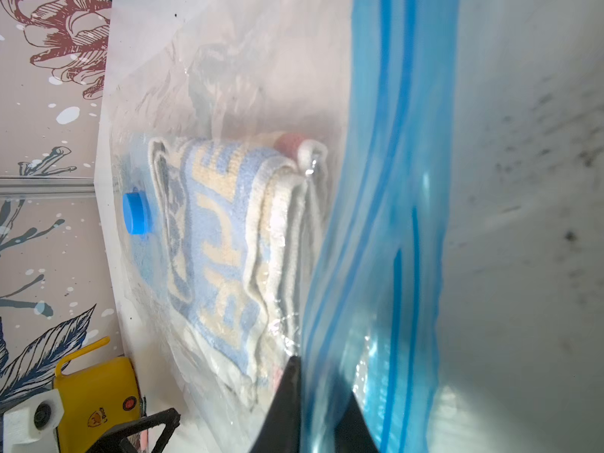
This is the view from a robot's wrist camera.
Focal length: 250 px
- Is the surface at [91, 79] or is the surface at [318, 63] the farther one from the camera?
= surface at [91, 79]
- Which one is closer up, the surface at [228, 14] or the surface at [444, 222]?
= surface at [444, 222]
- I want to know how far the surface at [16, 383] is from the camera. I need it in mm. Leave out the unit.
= 604
